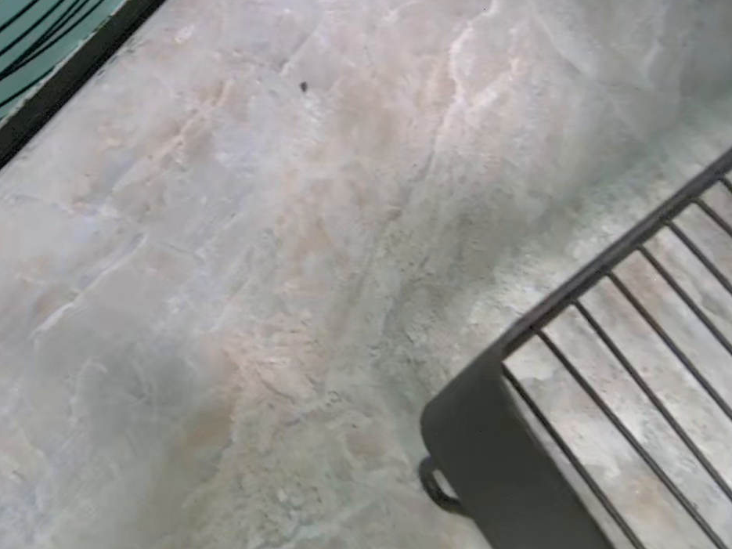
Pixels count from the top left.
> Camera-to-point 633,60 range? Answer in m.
0.262 metres.
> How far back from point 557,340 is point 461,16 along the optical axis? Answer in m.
0.061 metres.
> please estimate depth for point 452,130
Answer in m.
0.219 metres.
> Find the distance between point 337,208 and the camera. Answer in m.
0.193 metres.
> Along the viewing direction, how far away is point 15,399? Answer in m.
0.147 metres.
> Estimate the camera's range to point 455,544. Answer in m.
0.156 metres.
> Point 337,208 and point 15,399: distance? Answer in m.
0.116 metres.
